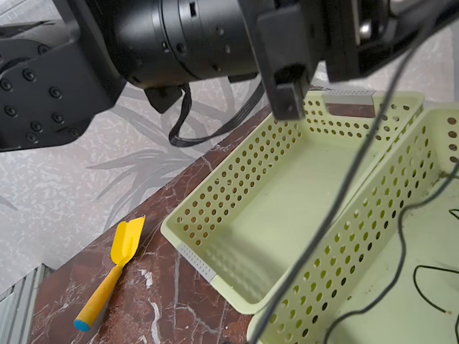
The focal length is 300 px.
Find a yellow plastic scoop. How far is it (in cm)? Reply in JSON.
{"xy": [128, 234], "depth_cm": 57.0}
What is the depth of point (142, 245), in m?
0.55
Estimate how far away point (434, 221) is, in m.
0.32
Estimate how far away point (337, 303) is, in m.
0.30
